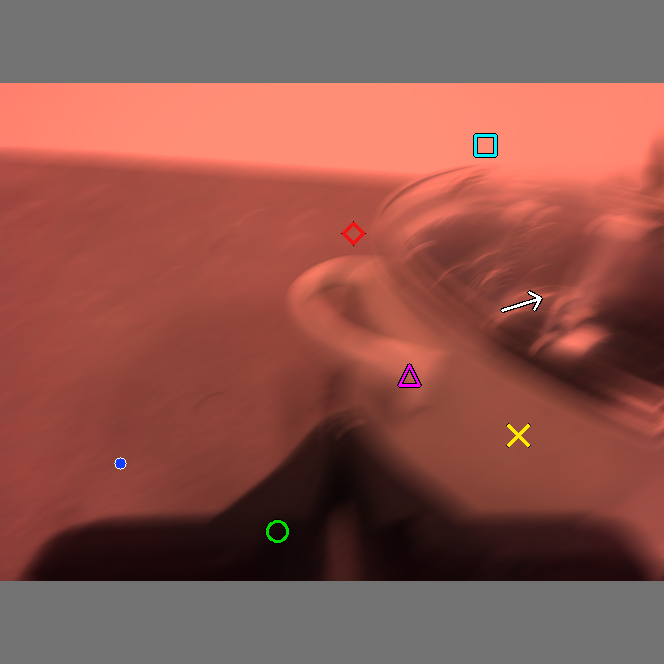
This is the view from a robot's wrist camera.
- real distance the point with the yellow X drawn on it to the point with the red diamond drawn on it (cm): 42.2
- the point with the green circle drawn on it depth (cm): 6.0
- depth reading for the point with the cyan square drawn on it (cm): 77.3
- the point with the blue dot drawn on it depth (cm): 26.1
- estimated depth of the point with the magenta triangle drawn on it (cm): 17.6
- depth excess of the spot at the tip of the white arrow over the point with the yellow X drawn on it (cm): 16.9
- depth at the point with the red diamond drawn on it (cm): 55.3
